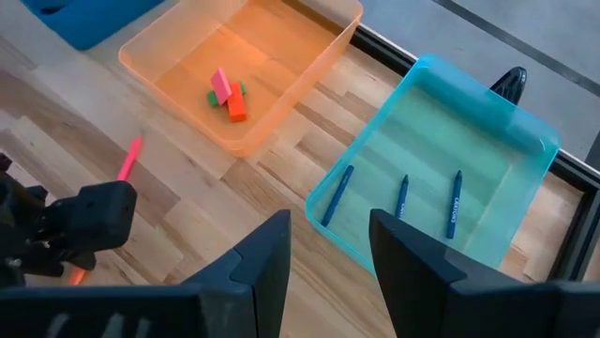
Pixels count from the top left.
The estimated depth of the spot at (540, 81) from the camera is 60.7 inches.
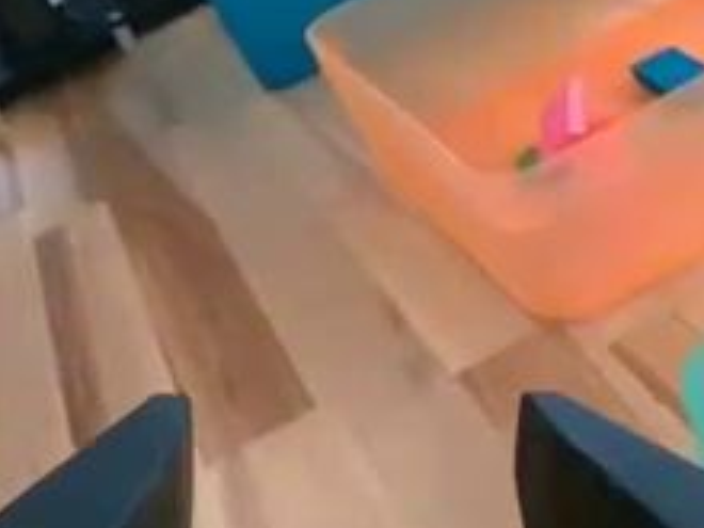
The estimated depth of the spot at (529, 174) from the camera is 12.2 inches.
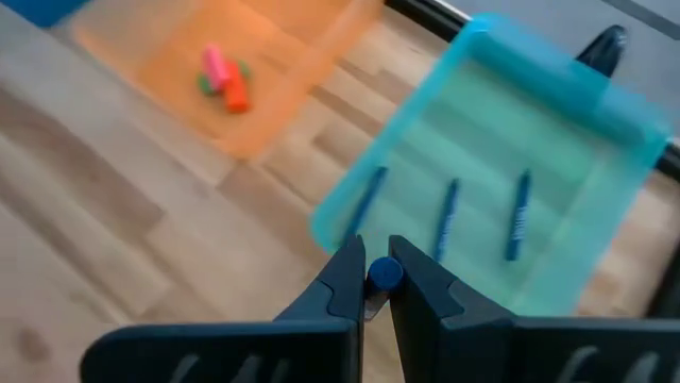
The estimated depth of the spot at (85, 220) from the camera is 12.5 inches.
